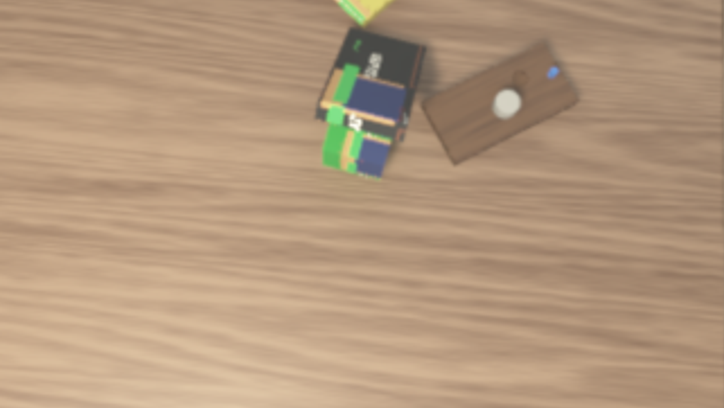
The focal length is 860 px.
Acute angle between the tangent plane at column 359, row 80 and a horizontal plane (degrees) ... 42°
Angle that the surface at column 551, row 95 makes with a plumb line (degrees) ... 89°
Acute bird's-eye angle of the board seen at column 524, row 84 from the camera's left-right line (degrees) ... 27°
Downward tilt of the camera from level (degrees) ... 79°
